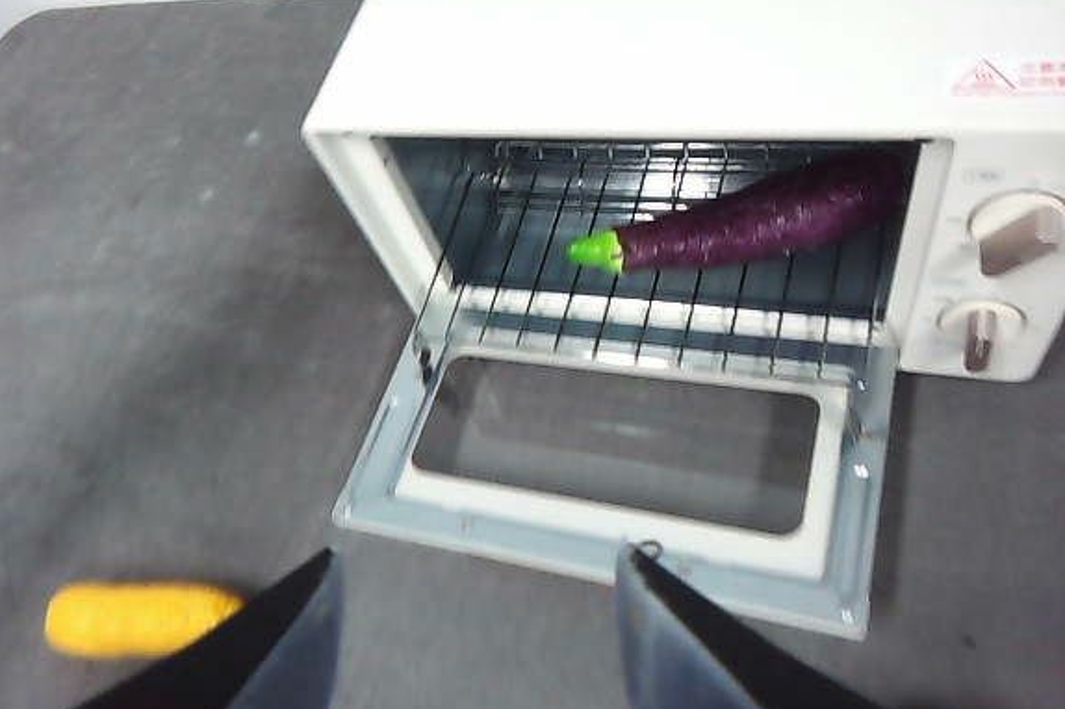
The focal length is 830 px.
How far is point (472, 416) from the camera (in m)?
0.555
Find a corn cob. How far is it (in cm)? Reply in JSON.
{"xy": [143, 617], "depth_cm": 49.6}
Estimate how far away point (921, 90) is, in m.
0.325
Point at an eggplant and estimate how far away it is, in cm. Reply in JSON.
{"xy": [750, 219], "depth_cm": 42.7}
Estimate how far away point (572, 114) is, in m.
0.372
